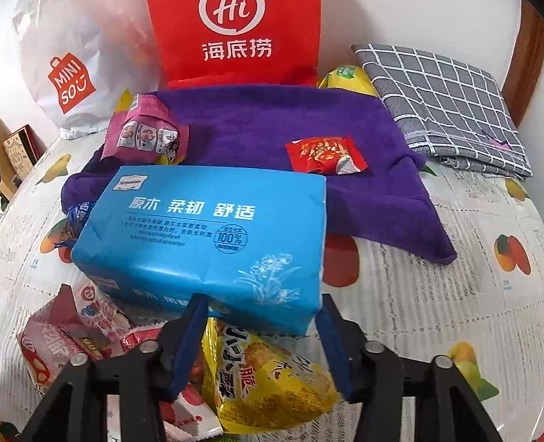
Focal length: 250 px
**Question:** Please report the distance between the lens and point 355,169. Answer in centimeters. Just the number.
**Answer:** 22

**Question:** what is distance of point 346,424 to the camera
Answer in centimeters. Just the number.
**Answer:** 11

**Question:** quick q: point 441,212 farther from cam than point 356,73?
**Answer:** Nope

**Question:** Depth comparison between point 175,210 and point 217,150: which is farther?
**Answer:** point 217,150

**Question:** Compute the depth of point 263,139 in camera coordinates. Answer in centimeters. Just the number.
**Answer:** 27

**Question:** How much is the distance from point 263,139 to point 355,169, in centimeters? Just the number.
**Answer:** 11

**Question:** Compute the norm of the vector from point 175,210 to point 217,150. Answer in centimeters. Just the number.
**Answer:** 15

